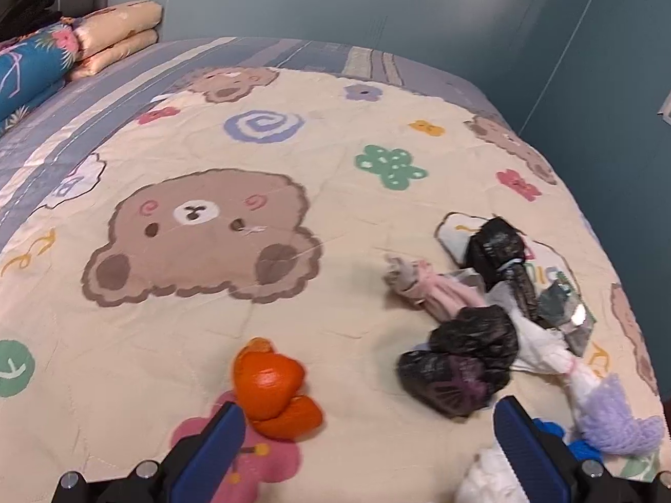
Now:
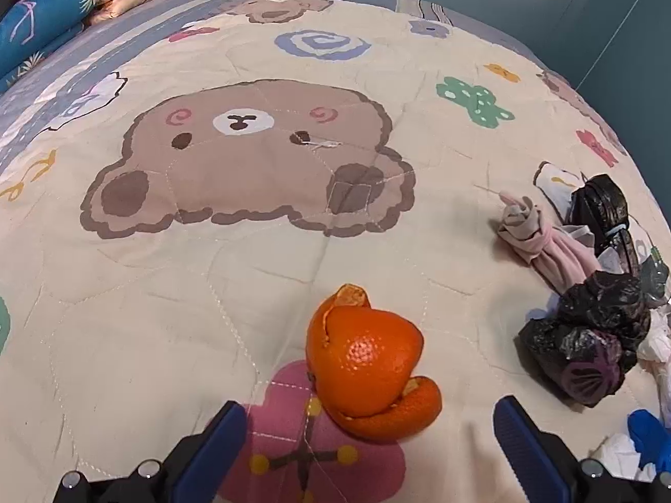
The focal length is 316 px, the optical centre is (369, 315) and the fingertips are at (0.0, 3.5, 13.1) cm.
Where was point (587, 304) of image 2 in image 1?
[446, 336]
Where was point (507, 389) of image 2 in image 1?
[386, 406]
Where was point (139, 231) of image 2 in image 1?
[126, 302]
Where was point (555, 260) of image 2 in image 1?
[437, 302]
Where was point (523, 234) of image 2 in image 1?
[403, 286]
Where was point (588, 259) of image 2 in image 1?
[470, 297]
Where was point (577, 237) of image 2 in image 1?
[461, 280]
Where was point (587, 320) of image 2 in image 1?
[446, 348]
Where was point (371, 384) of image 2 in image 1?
[265, 400]
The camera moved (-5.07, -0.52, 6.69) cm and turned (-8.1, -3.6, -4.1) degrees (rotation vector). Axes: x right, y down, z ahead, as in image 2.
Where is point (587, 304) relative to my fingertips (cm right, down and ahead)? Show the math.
Same point in image 1: (446, 336)
Lens distortion: too large to triangulate
Depth ≈ 14.0 cm
Right of the camera ≈ 11.7 cm
Down from the camera ≈ -0.6 cm
From the fingertips = (right, down, depth) - fingertips = (11.7, -0.6, 14.0) - (0.0, 3.5, 13.1) = (11.7, -4.1, 0.9) cm
If I closed now, would that point be between the fingertips? no
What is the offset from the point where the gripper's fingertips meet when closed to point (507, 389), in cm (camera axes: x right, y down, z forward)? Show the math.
Same point in image 1: (386, 406)
Lens distortion: too large to triangulate
Depth ≈ 15.3 cm
Right of the camera ≈ 7.4 cm
Down from the camera ≈ 3.9 cm
From the fingertips = (right, down, depth) - fingertips = (7.4, 3.9, 15.3) - (0.0, 3.5, 13.1) = (7.4, 0.4, 2.2) cm
If I closed now, would that point be between the fingertips? no
